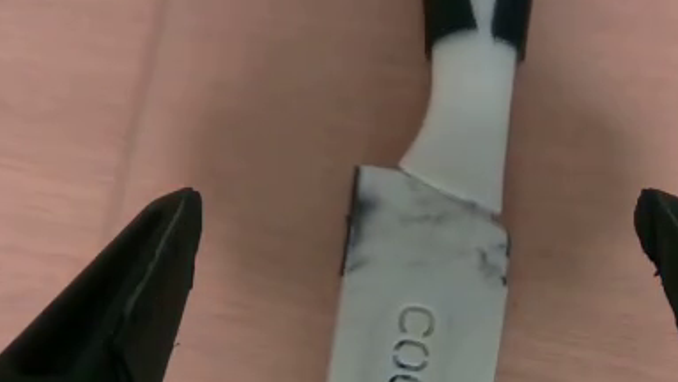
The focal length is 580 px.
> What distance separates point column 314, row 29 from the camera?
Maybe 18.7 cm.
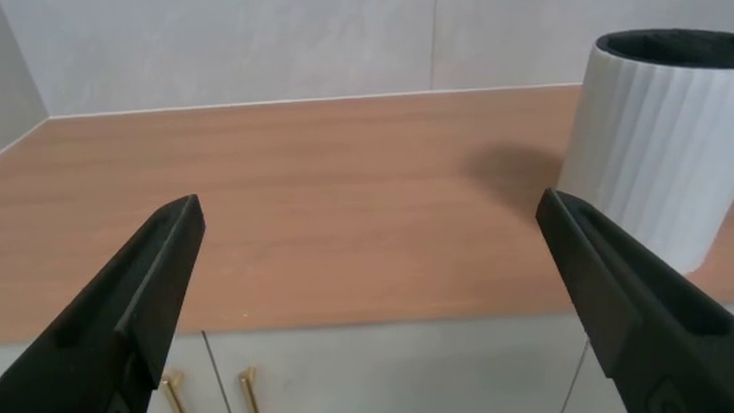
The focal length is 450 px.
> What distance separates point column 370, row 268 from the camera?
Maybe 45.4 cm.
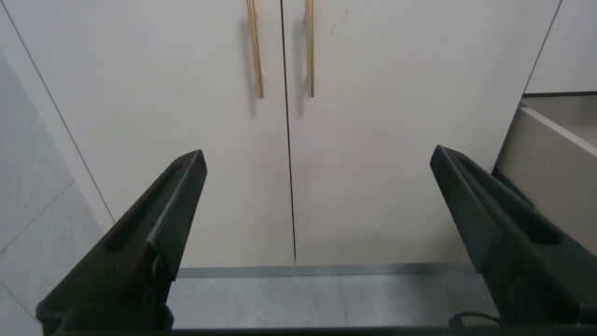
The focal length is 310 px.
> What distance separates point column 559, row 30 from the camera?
Maybe 45.5 cm.
